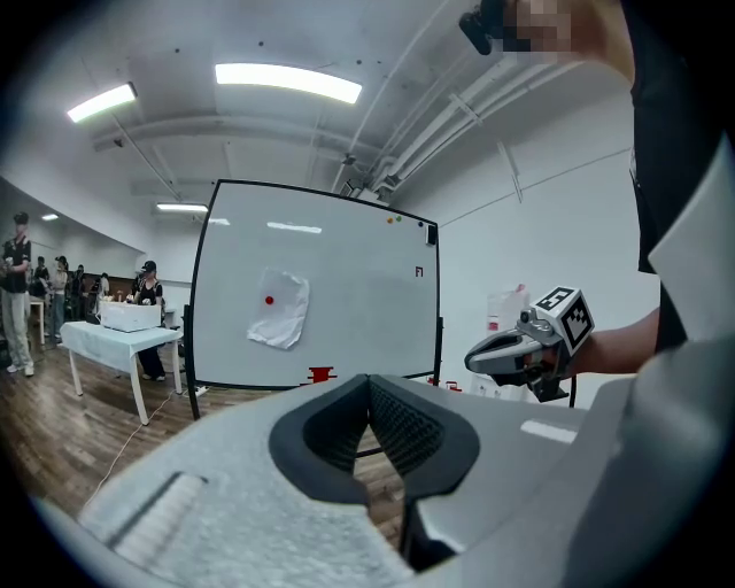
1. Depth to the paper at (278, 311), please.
66.2 cm
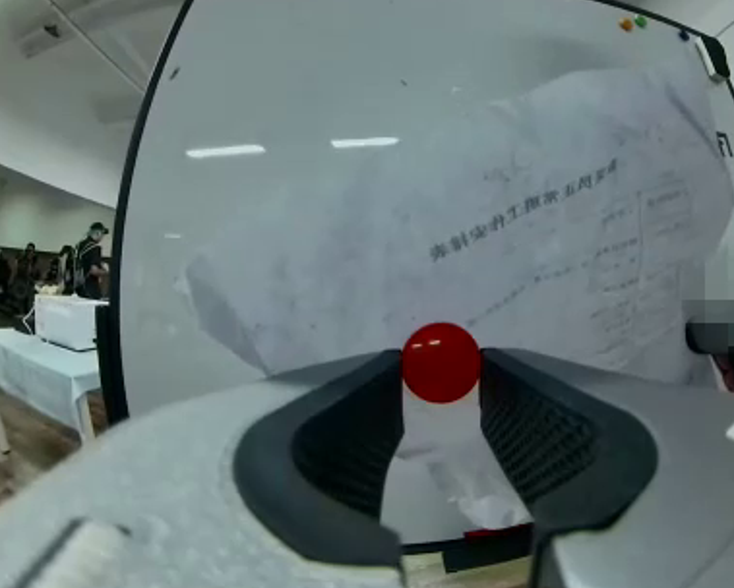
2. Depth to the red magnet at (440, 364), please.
10.8 cm
